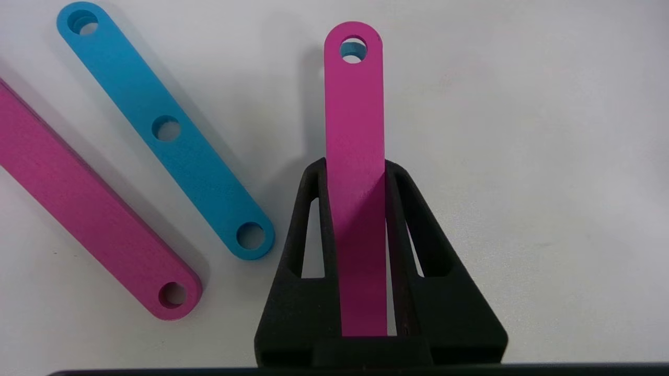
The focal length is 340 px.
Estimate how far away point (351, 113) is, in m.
0.111
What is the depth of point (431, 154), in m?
0.147
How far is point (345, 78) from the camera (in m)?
0.109
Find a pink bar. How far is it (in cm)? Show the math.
Location: (354, 104)
Edge pixels: (327, 179), (384, 178)
Size in pixels = √((384 - 327)² + (179 - 178)²) = 57 px
Physical size ≈ 1.9 cm
Depth = focal length × physical size / size in pixels = 340 × 1.9 / 57 = 11.3 cm
